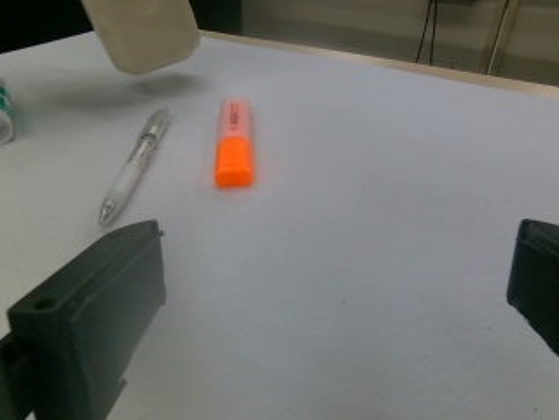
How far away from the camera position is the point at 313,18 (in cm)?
149.2

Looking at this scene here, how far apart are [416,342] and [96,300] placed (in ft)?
0.422

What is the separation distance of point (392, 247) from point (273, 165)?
10.5 cm

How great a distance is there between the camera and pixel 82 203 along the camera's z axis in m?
0.235

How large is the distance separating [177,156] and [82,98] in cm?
16.2

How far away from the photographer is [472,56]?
50.75 inches

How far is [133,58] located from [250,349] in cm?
28.5

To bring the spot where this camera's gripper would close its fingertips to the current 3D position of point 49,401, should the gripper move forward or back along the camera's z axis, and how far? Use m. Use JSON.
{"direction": "back", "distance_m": 0.053}

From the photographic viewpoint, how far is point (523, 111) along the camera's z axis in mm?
318

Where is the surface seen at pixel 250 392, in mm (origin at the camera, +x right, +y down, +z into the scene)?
(-10, 67, 138)

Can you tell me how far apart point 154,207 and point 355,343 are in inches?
5.58

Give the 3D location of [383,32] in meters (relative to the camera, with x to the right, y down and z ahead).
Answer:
(0.386, -0.655, 1.376)

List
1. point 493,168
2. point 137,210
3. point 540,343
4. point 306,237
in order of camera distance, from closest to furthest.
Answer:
point 540,343 < point 306,237 < point 137,210 < point 493,168

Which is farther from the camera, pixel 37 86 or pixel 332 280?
pixel 37 86

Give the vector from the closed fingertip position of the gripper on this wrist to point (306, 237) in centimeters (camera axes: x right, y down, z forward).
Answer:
(-0.1, 0.6, 9.2)

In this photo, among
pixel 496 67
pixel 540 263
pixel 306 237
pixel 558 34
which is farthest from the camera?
pixel 496 67

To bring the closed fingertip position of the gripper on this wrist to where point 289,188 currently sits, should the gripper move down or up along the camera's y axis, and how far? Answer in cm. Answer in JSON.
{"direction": "up", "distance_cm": 2.2}

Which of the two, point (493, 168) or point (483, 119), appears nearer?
point (493, 168)

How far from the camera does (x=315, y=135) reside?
295 millimetres

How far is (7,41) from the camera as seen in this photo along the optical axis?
0.791 m

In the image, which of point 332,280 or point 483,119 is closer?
point 332,280

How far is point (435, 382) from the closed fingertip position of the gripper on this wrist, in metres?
0.075

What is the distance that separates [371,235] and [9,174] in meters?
0.243

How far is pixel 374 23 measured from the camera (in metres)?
1.379

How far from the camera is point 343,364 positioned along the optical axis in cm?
14.5

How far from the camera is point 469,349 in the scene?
147mm

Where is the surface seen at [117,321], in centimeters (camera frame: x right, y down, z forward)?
(-2.9, 2.0, 6.9)
